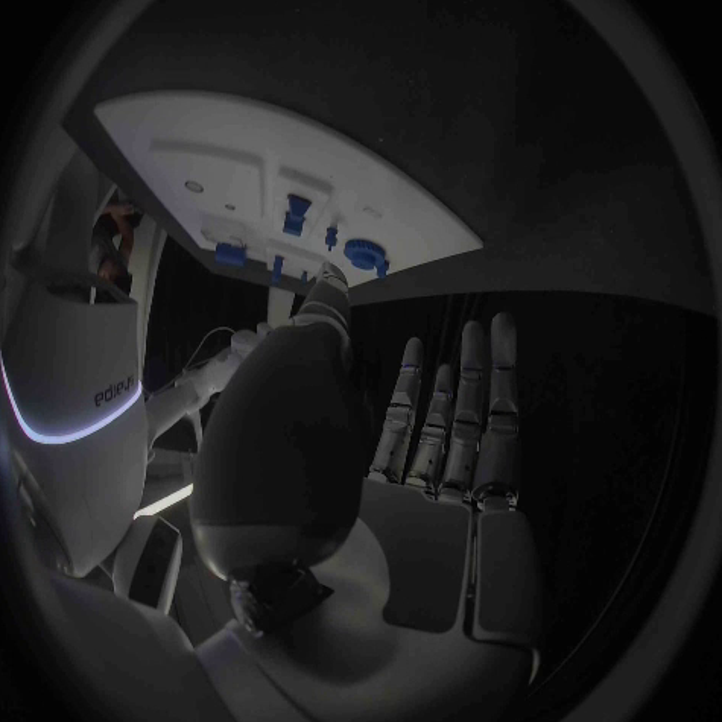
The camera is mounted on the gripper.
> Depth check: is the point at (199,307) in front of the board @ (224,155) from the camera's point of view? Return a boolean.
False
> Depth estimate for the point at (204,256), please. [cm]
47.3 cm
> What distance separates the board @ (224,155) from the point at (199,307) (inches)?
58.0 in
